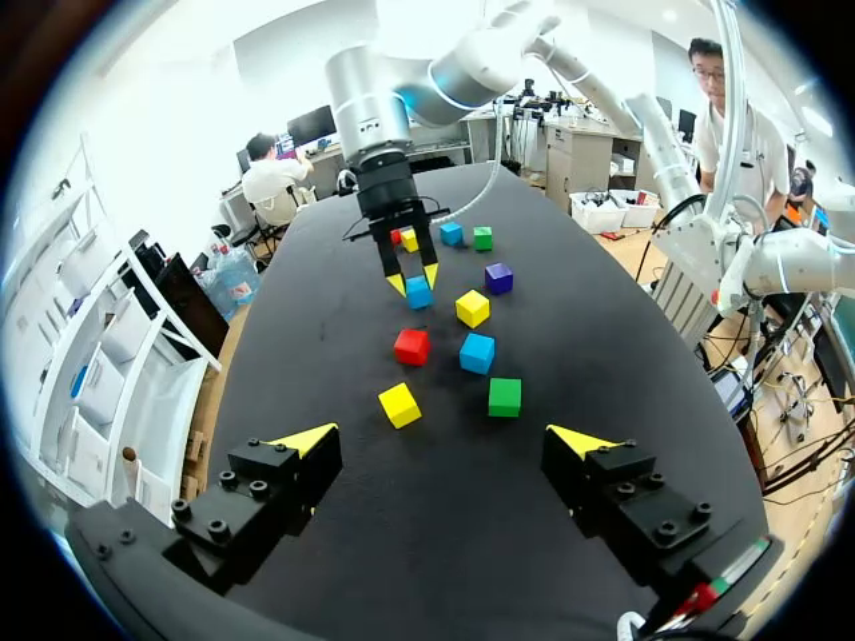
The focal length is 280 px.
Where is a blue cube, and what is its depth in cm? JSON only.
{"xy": [478, 347], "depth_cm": 30.0}
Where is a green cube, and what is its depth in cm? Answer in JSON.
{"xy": [505, 390], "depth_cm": 26.1}
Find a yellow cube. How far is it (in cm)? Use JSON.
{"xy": [402, 410], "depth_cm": 26.2}
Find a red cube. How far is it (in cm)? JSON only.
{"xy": [414, 343], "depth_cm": 31.6}
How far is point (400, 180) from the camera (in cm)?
30.0
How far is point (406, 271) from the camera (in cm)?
45.9
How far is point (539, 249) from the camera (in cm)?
45.7
